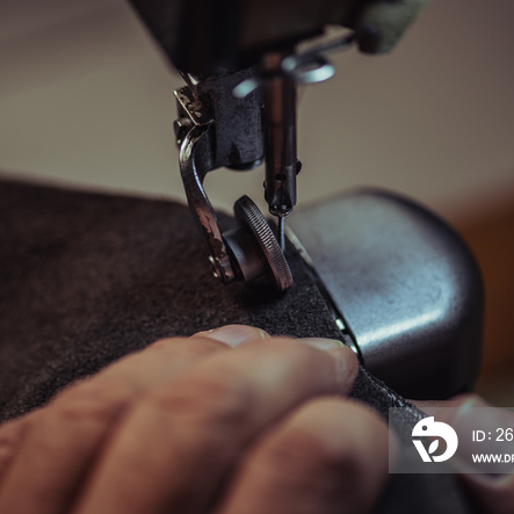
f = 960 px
Give me the range from the camera to the silver metal part at (x=397, y=288). [centimetres] Round it. Don't use digits.
Answer: Twenty-three centimetres
